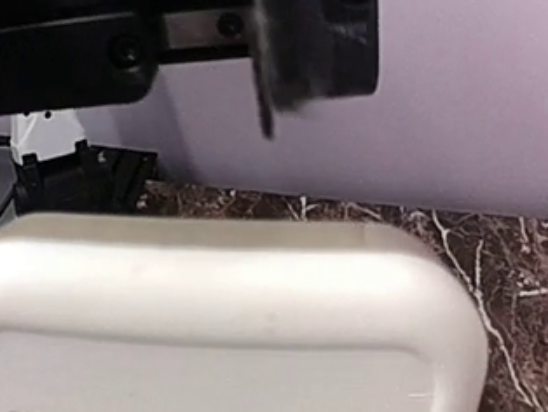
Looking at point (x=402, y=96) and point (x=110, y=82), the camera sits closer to point (x=110, y=82).
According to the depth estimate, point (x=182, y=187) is 71.1 cm from the camera.
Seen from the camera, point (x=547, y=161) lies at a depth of 72.4 cm.
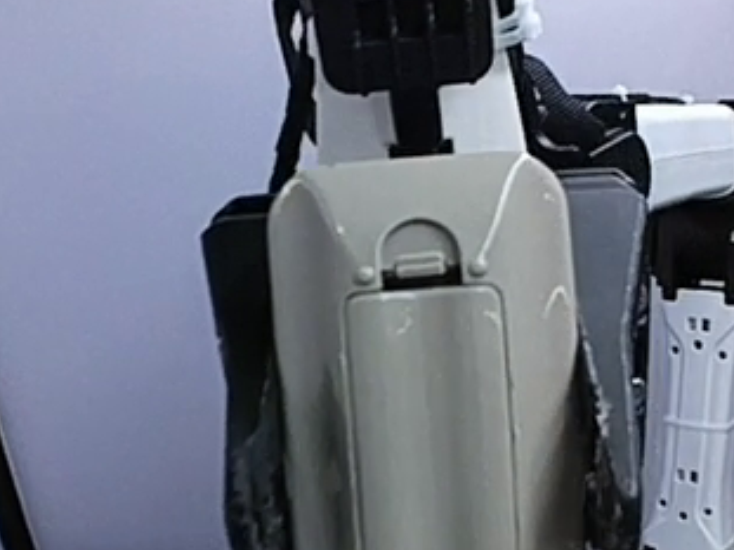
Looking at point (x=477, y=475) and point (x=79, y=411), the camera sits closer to point (x=477, y=475).
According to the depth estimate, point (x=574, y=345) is 12.6 cm from the camera.
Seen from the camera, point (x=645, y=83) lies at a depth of 68.0 cm.
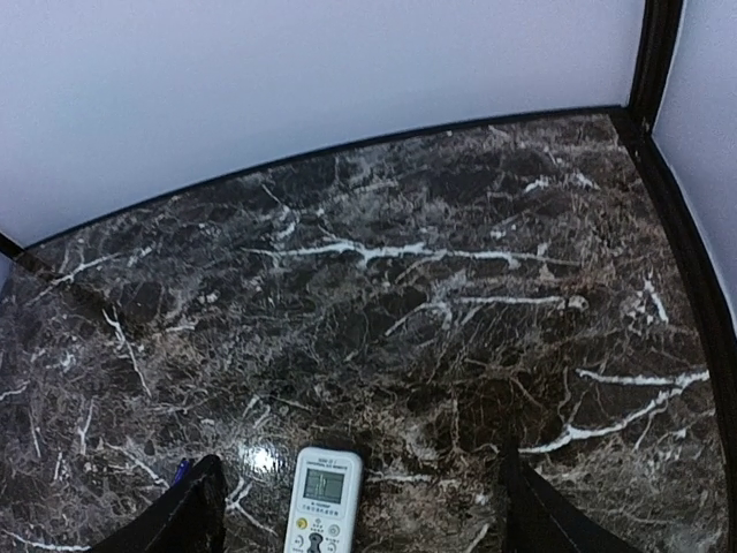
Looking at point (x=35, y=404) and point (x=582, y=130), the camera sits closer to point (x=582, y=130).
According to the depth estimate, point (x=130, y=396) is 37.0 cm from the camera.
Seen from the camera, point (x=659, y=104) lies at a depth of 33.5 cm.
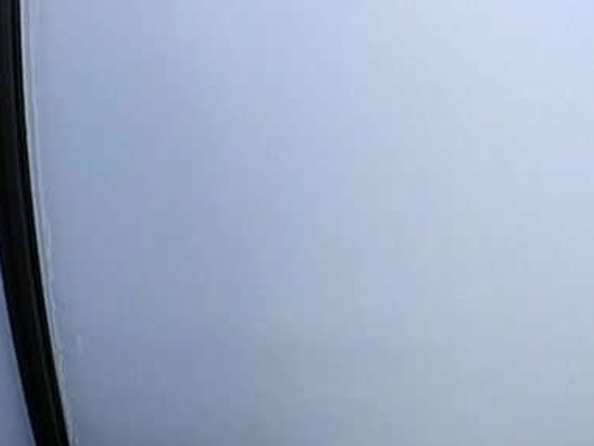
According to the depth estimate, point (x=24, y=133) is 42.7 cm from the camera.
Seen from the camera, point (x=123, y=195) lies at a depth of 45.6 cm.
